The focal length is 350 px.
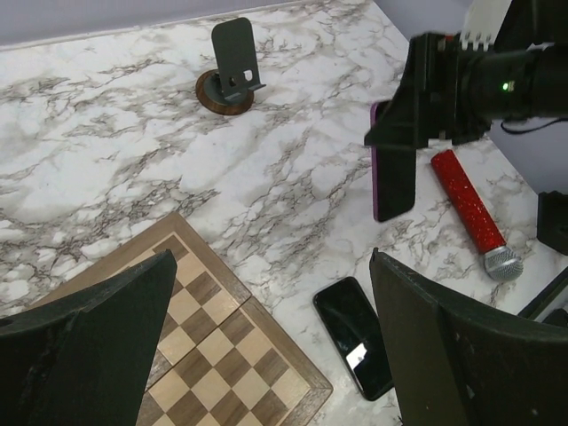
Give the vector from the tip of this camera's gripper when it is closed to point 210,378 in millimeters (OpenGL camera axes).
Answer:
(-74, -153, -218)

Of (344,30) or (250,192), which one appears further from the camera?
(344,30)

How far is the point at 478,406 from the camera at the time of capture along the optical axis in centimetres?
6.8

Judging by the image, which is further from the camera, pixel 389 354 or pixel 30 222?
pixel 30 222

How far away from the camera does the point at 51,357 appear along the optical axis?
0.236ft

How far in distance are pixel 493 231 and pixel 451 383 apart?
550mm

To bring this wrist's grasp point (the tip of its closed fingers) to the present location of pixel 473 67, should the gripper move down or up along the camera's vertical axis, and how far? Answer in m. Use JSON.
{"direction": "up", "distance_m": 0.149}

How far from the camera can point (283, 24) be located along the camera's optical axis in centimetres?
67.7

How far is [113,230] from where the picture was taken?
1.406 feet

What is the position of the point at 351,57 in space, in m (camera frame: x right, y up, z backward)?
(0.129, 0.319, -0.689)

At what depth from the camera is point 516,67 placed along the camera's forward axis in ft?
0.896

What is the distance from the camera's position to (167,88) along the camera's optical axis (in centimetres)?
54.0

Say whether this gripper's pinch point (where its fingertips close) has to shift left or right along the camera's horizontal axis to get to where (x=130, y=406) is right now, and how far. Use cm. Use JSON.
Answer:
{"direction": "left", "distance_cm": 4.2}

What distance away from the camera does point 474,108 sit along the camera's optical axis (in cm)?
30.6

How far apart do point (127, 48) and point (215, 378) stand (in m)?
0.512

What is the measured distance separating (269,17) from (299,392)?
2.153ft

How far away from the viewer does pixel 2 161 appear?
1.401 feet

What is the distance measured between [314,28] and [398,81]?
19.9cm

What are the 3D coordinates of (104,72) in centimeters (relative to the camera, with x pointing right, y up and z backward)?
(-27.6, 21.9, -52.1)

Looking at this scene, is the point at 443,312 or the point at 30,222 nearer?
the point at 443,312

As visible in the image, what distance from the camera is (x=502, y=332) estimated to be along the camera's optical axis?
2.59 inches

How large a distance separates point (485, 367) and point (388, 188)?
1.193 ft

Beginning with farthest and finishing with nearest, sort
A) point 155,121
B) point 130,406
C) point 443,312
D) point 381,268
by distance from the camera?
point 155,121, point 381,268, point 130,406, point 443,312

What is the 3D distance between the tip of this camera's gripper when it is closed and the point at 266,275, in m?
0.313

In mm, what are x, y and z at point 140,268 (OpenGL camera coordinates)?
(-51, -18, -122)

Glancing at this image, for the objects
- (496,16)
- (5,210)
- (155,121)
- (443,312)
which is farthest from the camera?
(155,121)

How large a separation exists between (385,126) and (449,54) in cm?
8.9
